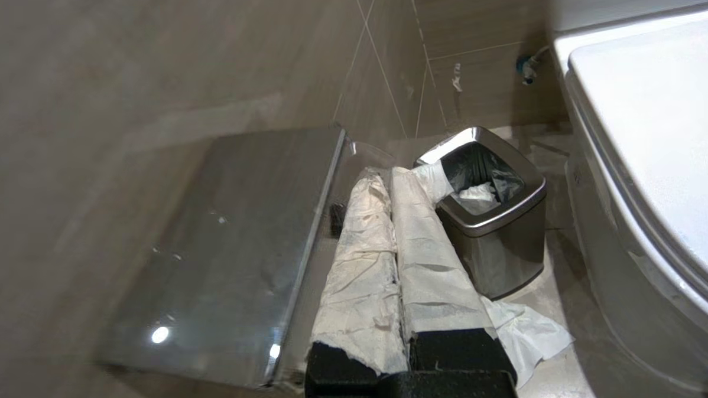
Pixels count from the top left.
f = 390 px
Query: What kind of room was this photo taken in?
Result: A bathroom
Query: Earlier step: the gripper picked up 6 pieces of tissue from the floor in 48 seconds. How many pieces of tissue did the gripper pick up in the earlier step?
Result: 6 pieces
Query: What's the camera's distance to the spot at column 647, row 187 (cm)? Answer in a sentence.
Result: Along the camera's viewing axis, the spot at column 647, row 187 is 42.3 centimetres out.
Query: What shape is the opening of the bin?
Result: The bin's opening is roughly square with rounded corners.
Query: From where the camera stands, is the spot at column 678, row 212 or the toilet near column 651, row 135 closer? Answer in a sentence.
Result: Between the spot at column 678, row 212 and the toilet near column 651, row 135, the lens is nearest to the spot at column 678, row 212.
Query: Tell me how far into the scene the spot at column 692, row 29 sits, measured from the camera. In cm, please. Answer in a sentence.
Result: The picture puts the spot at column 692, row 29 at a depth of 55.3 centimetres.
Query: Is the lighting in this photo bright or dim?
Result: Dim
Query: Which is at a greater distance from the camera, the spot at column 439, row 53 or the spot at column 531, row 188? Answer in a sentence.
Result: Between the spot at column 439, row 53 and the spot at column 531, row 188, the more distant from the lens is the spot at column 439, row 53.
